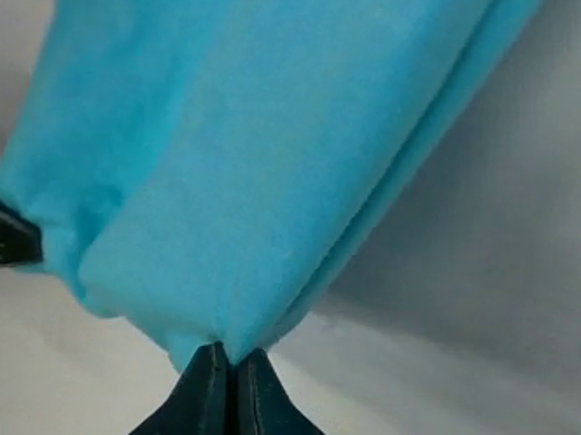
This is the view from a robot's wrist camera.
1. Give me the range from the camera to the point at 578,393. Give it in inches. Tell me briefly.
It's about 7.1 inches away.
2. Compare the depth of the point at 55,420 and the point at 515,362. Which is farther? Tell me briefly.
The point at 55,420 is further away.
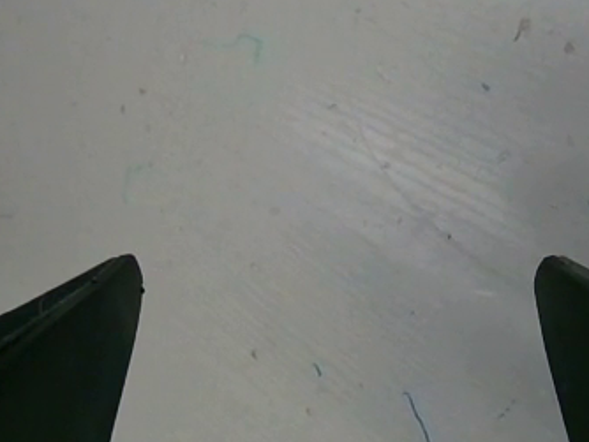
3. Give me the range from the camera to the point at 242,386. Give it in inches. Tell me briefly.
It's about 11.4 inches away.
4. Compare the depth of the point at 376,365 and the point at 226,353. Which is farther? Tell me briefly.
The point at 226,353 is further away.
